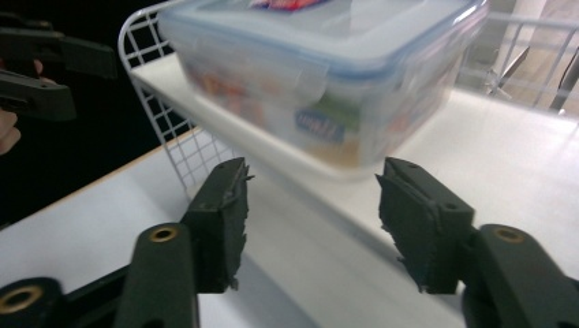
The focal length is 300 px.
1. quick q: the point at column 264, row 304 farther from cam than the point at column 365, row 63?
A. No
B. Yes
B.
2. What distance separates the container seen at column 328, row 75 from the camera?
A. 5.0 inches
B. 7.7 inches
A.
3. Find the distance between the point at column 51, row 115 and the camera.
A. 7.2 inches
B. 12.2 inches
A.
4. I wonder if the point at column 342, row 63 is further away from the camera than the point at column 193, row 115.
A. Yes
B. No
B.
